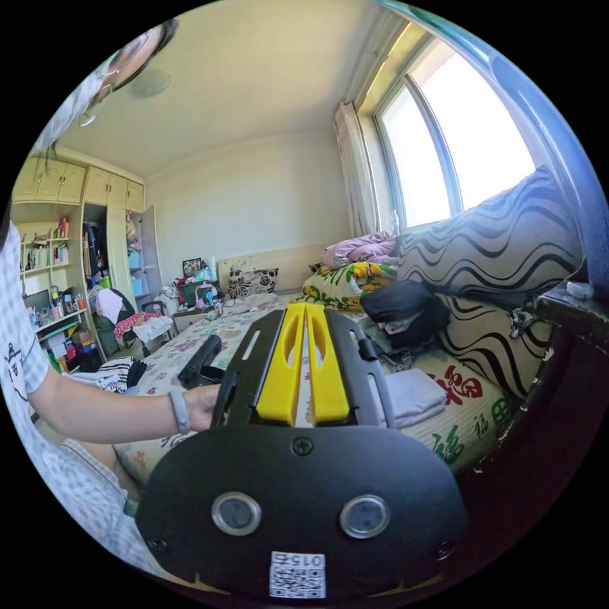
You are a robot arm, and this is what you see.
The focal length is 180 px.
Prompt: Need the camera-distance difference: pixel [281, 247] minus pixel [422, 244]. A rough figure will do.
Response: 5 ft

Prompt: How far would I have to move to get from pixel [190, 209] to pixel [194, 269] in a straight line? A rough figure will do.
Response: 3 ft

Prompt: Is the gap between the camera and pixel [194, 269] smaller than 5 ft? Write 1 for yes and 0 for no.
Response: 0

